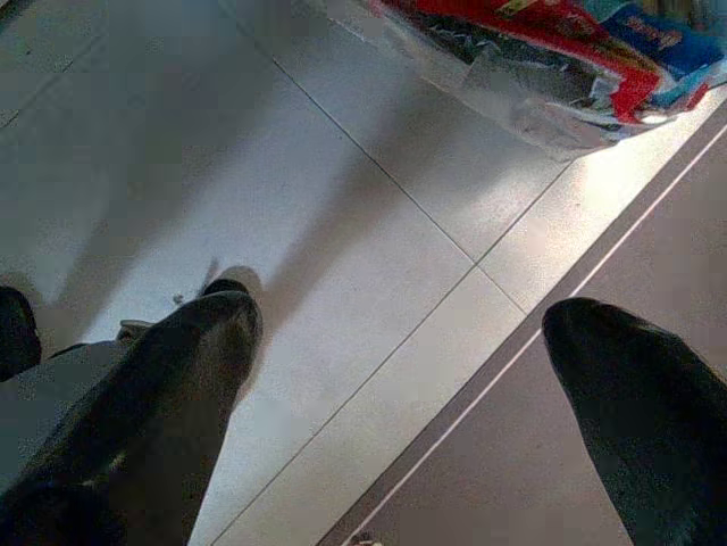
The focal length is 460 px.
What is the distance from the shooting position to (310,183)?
24.14 inches

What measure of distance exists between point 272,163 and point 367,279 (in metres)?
0.20

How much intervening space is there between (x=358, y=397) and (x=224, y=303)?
1.916 ft

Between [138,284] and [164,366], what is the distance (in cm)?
59.9

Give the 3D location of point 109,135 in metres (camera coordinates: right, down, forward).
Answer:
(-0.322, -0.166, 0.580)

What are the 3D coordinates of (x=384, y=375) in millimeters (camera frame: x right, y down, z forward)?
(29, 152, 646)

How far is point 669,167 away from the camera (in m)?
0.67

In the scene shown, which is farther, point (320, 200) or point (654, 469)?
point (320, 200)

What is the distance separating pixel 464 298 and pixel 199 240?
36.7cm

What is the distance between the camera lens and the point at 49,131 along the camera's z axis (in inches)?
22.61

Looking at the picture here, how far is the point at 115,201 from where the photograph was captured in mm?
588

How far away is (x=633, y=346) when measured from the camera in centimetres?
7.5

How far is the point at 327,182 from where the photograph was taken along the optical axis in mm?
617

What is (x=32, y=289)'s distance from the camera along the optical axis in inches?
23.43

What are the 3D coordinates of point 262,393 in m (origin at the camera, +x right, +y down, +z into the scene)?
(-0.139, 0.173, 0.635)

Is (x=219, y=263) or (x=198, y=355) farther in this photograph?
(x=219, y=263)

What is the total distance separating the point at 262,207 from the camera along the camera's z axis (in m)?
0.61

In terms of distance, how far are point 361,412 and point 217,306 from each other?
0.59 m

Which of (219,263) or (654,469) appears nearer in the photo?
(654,469)

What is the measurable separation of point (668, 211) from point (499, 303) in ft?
0.92

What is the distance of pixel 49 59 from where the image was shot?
0.57 m
